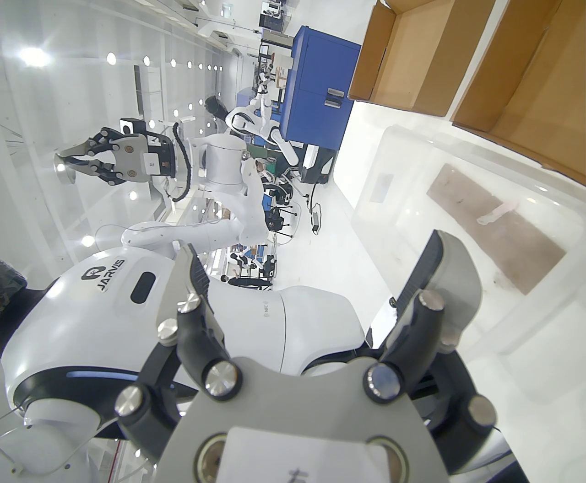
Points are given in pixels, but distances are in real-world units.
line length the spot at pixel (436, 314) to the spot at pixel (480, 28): 445 millimetres
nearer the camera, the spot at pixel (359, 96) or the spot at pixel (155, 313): The spot at pixel (155, 313)
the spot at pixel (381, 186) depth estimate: 419 millimetres
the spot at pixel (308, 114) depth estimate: 1328 millimetres
